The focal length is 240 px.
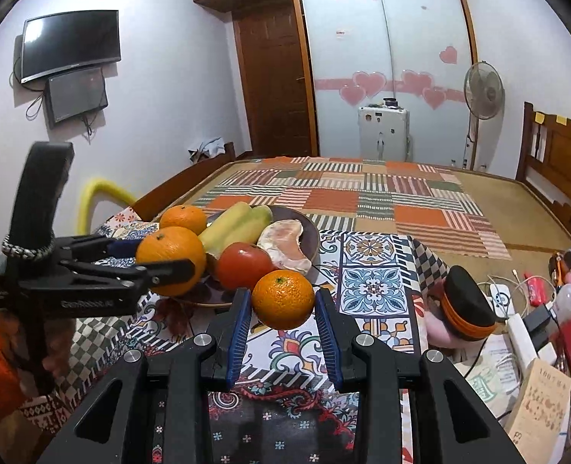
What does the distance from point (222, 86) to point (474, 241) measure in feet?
8.776

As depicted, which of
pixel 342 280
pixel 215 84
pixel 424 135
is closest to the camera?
pixel 342 280

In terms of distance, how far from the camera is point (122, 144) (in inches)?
47.31

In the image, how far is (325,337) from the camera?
0.294 ft

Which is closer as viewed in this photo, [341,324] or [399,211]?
[341,324]

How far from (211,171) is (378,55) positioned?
5.398 ft

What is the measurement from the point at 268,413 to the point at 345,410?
5.3 centimetres

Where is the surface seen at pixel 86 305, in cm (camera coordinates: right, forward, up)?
(-11.1, 9.2, -4.0)

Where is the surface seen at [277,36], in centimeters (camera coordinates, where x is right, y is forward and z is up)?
(-8.0, 198.1, 221.0)

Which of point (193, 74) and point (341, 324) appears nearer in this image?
point (341, 324)

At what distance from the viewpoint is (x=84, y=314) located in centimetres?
9.1

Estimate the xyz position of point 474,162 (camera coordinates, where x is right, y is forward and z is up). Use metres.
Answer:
(1.628, 1.479, 0.613)

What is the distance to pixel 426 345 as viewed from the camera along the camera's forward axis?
0.505 feet

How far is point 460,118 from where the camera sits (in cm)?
144.3

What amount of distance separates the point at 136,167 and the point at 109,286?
5.345 feet

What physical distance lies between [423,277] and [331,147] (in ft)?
6.330

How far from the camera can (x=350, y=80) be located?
164.8 cm

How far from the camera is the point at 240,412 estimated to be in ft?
0.422

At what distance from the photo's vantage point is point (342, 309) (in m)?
0.202

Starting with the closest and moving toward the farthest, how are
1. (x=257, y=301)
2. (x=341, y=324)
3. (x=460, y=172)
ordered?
(x=341, y=324)
(x=257, y=301)
(x=460, y=172)

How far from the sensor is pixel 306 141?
2.603 m

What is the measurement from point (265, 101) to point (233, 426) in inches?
114.21
